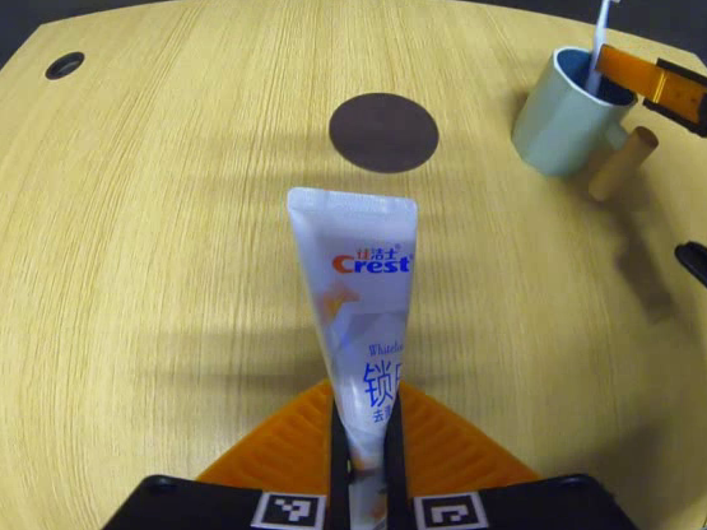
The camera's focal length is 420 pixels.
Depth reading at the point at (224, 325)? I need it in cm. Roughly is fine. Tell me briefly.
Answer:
24cm or so.
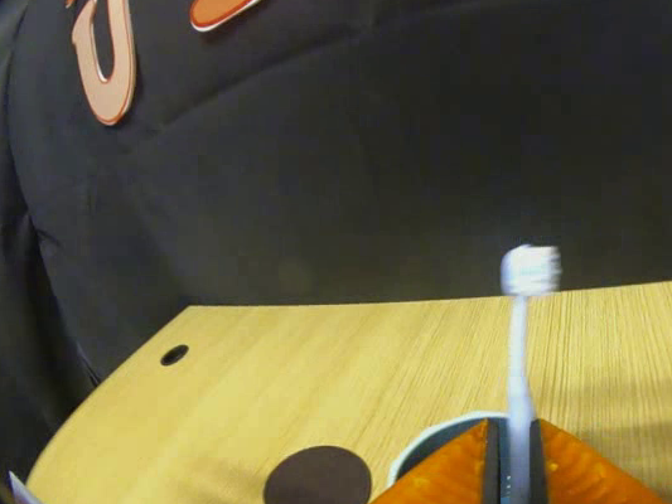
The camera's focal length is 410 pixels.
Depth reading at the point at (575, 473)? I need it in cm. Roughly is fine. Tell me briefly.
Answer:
9cm or so.
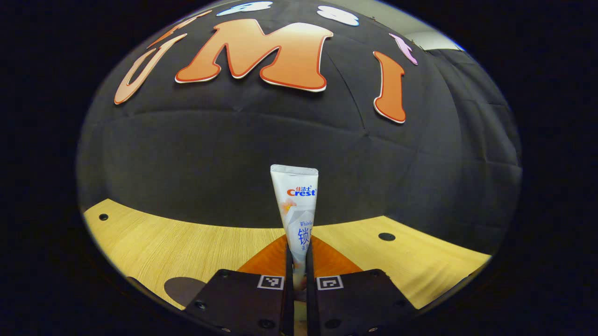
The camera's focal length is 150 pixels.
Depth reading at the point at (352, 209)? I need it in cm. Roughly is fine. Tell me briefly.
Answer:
50cm or so.
